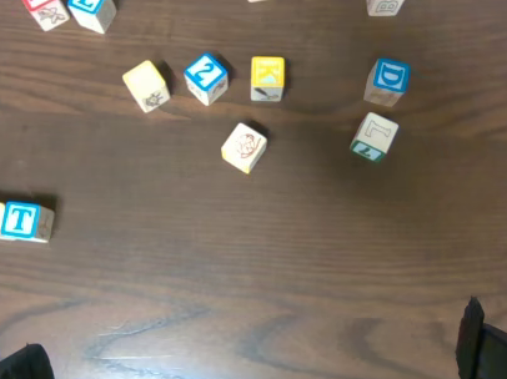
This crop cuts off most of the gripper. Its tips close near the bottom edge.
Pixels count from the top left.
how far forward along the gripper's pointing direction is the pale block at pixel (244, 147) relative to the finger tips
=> ~285 millimetres
